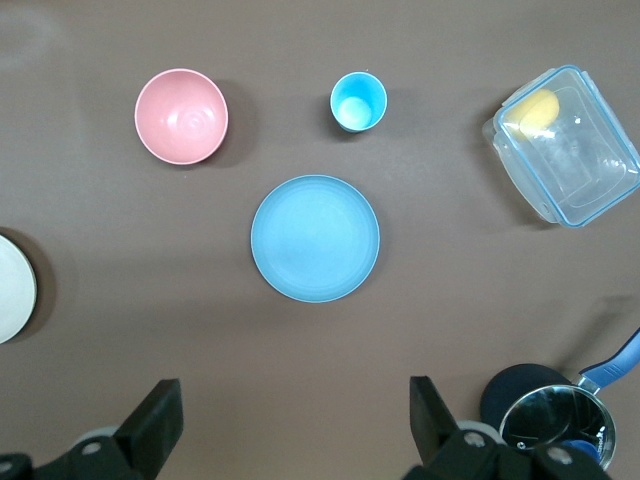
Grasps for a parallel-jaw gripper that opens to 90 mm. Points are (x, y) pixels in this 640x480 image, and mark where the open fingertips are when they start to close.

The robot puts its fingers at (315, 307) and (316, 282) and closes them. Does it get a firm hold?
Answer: Yes

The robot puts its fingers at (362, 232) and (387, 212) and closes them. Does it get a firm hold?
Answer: Yes

